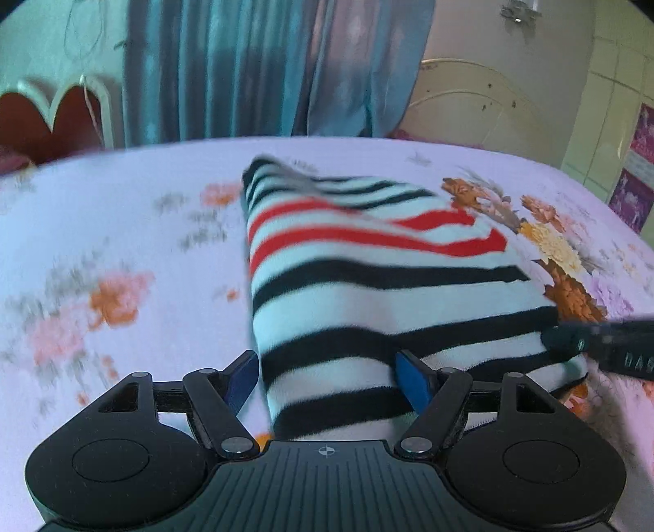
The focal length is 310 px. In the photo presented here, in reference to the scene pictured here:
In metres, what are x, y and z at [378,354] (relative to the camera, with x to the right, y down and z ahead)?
(0.026, 0.036, 0.149)

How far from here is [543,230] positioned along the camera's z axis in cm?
37.7

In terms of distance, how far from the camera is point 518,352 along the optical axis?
174 millimetres

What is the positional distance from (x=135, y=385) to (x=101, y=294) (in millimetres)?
152

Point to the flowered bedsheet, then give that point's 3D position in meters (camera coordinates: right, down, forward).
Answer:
[123, 254], at (-0.176, -0.025, 0.224)

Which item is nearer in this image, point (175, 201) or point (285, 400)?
point (285, 400)

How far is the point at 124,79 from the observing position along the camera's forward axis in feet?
3.016

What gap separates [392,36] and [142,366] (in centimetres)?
160.8

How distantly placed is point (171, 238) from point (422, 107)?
66.39 inches

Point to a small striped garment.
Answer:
[368,287]

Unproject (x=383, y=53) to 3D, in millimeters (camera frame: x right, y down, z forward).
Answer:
(277, -1096, 1145)

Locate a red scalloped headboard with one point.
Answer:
(41, 119)

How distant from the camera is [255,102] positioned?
4.065 ft

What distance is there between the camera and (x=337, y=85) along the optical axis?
122.6 cm

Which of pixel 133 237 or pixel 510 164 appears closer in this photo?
pixel 133 237

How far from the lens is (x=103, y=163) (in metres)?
0.375

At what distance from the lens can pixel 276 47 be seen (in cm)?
108.6

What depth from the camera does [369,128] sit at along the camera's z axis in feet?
4.537

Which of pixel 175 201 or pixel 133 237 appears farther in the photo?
pixel 175 201

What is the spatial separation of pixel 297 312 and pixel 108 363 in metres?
0.122
